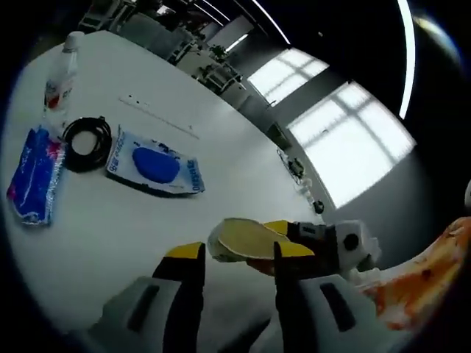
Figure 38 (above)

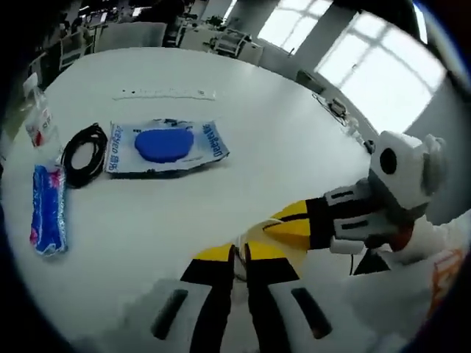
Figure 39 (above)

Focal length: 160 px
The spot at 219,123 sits 1.1 ft from the camera.
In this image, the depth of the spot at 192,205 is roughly 0.7 ft.
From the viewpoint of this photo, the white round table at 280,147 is 1.3 ft away.
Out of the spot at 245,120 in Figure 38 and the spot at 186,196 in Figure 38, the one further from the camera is the spot at 245,120 in Figure 38.
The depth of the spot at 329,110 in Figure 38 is 7.5 ft.
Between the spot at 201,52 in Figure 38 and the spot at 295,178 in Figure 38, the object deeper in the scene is the spot at 201,52 in Figure 38.
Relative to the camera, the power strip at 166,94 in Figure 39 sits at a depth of 1.1 ft.
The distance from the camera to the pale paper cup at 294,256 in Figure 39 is 0.4 ft.
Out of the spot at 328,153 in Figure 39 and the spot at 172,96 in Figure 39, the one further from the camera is the spot at 328,153 in Figure 39.
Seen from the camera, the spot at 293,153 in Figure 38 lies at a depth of 8.4 ft.
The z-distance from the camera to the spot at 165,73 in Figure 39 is 1.3 ft.
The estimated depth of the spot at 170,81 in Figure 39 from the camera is 1.2 ft.
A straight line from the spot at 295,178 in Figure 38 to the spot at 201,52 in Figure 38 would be 9.0 ft long.
